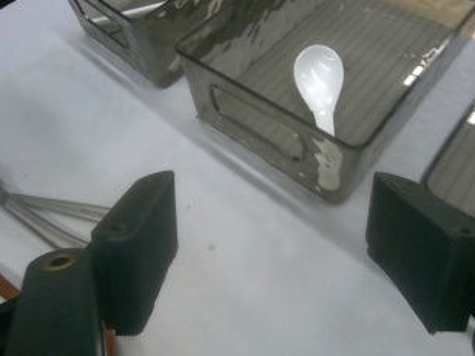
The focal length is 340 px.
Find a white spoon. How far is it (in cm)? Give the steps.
Position in the image: (318, 63)
Edges: (297, 85), (339, 92)
Span in the image = √((339 − 297)² + (92 − 85)²) = 43 px
Actual span ≈ 3.6 cm
Depth = focal length × actual span ÷ span in the image = 340 × 3.6 ÷ 43 = 28.5 cm
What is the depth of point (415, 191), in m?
0.086
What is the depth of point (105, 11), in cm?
28.3
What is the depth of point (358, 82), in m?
0.306
